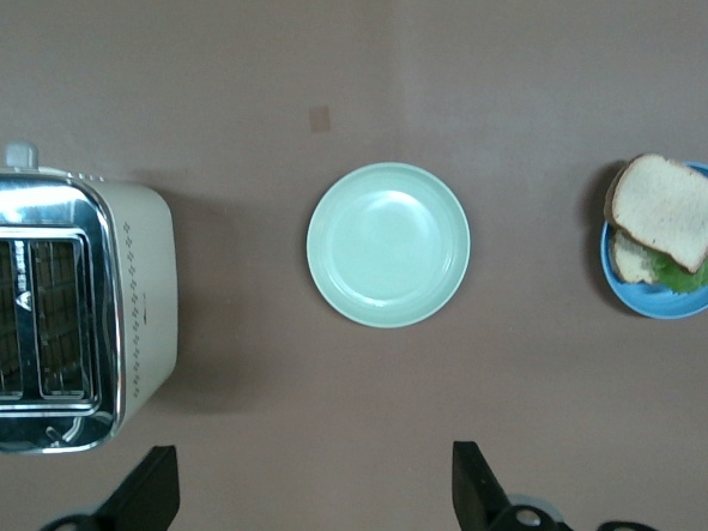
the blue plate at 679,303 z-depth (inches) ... 24.0
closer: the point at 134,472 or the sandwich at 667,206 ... point at 134,472
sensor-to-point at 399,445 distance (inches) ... 24.4
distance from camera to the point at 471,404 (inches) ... 24.4
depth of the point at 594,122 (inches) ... 23.3
